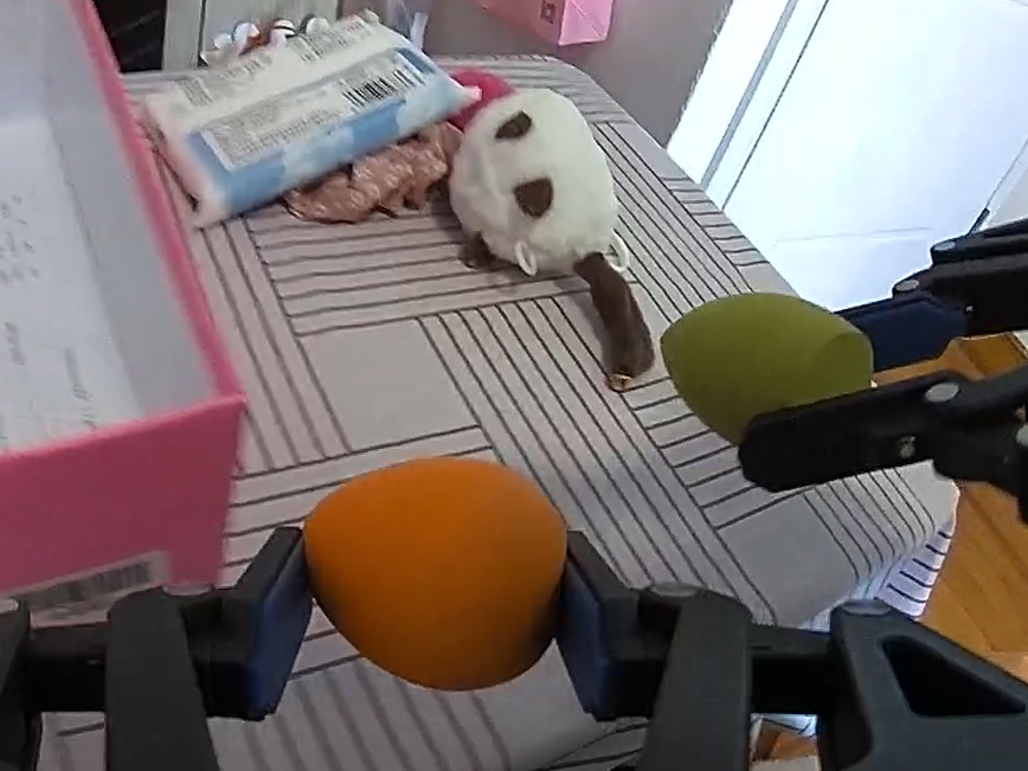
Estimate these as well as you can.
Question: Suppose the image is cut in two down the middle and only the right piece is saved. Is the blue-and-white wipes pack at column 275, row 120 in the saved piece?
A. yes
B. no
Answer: B

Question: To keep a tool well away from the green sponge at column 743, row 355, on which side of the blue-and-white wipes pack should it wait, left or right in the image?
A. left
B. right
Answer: A

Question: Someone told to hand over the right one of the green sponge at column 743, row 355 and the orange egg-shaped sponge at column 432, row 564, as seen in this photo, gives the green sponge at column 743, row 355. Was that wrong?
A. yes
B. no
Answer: B

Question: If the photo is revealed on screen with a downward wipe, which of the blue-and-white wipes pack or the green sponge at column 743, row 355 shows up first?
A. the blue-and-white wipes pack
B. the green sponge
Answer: A

